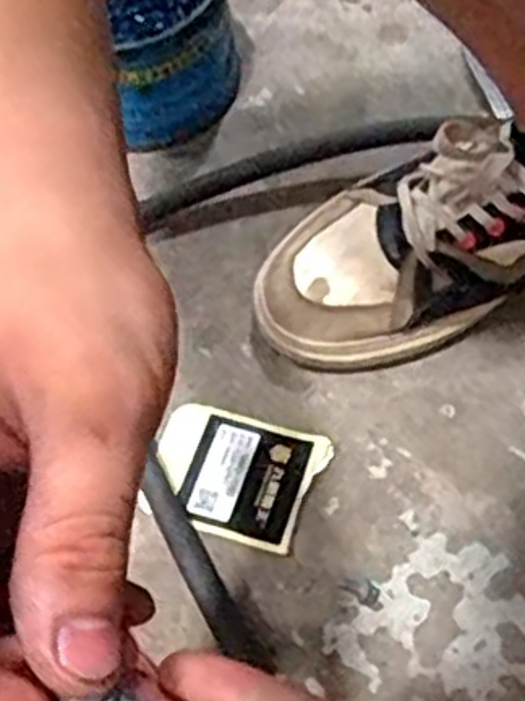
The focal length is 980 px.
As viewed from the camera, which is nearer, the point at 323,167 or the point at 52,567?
the point at 52,567

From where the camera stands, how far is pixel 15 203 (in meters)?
0.219

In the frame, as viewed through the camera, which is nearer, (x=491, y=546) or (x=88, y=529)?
(x=88, y=529)

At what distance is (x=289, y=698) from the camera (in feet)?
0.750

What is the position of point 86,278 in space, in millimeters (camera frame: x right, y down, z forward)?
(-36, -15, 210)

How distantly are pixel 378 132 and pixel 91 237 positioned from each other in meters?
0.472

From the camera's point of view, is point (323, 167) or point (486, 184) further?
point (323, 167)

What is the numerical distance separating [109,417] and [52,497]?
0.063 ft

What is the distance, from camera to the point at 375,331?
55.3 centimetres

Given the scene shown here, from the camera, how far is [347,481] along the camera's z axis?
1.776ft

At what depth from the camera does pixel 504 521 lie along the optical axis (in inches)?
20.57

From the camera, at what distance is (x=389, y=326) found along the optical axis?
1.810ft

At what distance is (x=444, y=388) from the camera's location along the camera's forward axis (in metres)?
0.567

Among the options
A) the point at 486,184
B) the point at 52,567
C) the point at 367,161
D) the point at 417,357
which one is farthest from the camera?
the point at 367,161

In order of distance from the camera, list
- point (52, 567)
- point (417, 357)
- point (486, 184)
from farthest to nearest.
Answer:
point (417, 357) > point (486, 184) > point (52, 567)

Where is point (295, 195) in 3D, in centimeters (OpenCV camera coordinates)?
(2.2, -9.8, 64.0)

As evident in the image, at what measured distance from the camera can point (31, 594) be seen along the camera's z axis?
0.192m

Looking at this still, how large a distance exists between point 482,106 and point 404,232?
0.167 m

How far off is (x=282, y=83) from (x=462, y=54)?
0.412 feet

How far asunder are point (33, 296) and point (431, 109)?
516 mm

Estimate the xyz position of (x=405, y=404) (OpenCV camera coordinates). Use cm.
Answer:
(8.3, 3.1, 56.2)

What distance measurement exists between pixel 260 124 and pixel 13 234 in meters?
0.481

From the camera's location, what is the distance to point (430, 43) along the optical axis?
0.702 m
